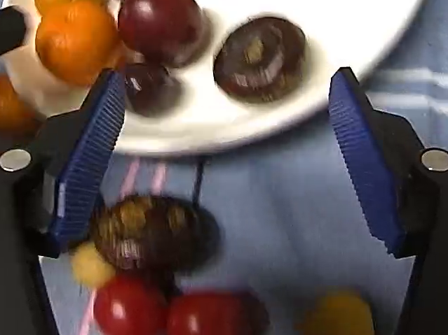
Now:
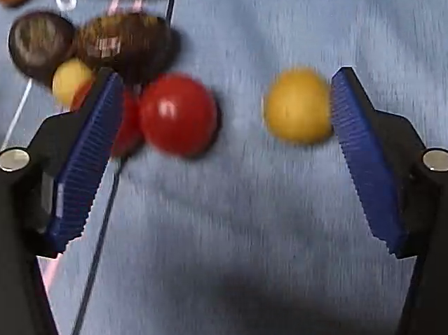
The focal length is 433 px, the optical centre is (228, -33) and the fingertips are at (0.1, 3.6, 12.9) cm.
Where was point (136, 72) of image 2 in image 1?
[160, 277]
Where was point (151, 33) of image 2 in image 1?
[178, 242]
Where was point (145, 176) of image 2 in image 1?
out of view
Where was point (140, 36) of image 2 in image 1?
[166, 247]
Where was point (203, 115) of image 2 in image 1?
out of view
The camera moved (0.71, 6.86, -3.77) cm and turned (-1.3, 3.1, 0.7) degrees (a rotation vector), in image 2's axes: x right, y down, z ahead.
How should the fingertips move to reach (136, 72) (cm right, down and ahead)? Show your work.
Match in image 1: (160, 277)
Lens distortion: too large to triangulate
Depth by eye ≈ 16.7 cm
Right of the camera ≈ -3.7 cm
Down from the camera ≈ 4.2 cm
Offset = (right, down, depth) - fingertips = (-3.7, 4.2, 16.7) - (0.1, 3.6, 12.9) = (-3.8, 0.6, 3.8) cm
If I closed now, would that point be between the fingertips? no
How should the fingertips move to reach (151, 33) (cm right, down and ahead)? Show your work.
Match in image 1: (178, 242)
Lens distortion: too large to triangulate
Depth by eye ≈ 17.1 cm
Right of the camera = (x - centre x) · depth / focal length = (151 - 228) · 17.1 / 433 = -3.0 cm
Down from the camera = (y - centre y) · depth / focal length = (33 - (-33)) · 17.1 / 433 = 2.6 cm
Offset = (right, down, depth) - fingertips = (-3.0, 2.6, 17.1) - (0.1, 3.6, 12.9) = (-3.1, -1.0, 4.2) cm
If I closed now, would that point be between the fingertips? no
